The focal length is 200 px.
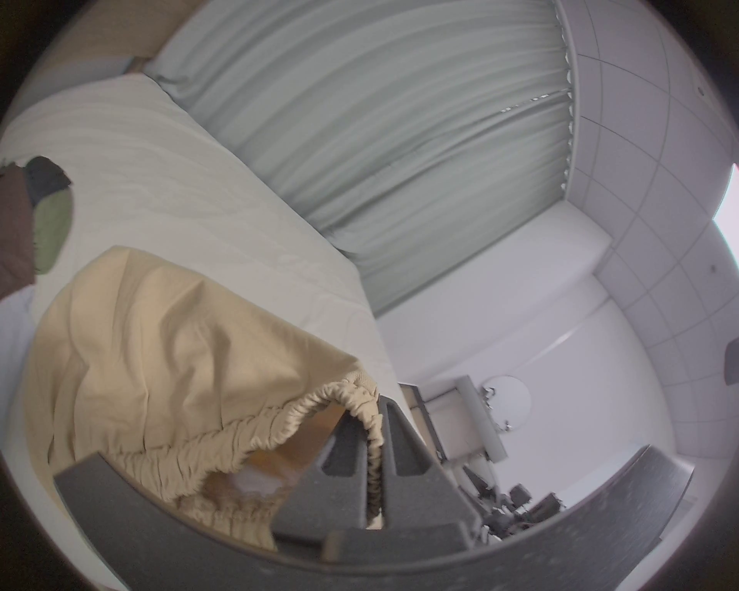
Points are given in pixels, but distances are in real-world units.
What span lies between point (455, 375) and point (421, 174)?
7.027 ft

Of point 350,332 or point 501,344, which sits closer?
point 350,332

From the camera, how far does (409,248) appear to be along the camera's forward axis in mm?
1675

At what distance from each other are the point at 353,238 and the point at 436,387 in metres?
1.956

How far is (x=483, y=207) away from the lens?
151.2cm

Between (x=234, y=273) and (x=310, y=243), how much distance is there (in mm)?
649

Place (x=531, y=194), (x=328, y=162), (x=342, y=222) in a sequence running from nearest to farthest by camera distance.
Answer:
(x=328, y=162) < (x=342, y=222) < (x=531, y=194)

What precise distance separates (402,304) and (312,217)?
134.8cm

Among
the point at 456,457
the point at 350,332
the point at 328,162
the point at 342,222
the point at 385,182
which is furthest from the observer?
the point at 456,457

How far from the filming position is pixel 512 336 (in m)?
2.016

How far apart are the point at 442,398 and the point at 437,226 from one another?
1.914 meters

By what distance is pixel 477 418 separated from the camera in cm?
163.0

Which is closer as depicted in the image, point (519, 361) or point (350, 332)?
point (350, 332)

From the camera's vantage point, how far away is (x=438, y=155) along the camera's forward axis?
3.538 feet

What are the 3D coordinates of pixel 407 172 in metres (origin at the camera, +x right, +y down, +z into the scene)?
(0.237, -0.782, 1.129)

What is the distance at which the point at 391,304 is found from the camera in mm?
2170

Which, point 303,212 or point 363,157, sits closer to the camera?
point 363,157

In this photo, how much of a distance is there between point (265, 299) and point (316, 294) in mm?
302

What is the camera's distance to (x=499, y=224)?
171.4 centimetres

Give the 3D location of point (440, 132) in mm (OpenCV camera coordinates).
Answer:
(448, -1029, 998)

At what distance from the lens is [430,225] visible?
5.006ft

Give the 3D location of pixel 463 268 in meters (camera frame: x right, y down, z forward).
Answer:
(1.008, -0.296, 2.008)

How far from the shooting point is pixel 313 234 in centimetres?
120.0
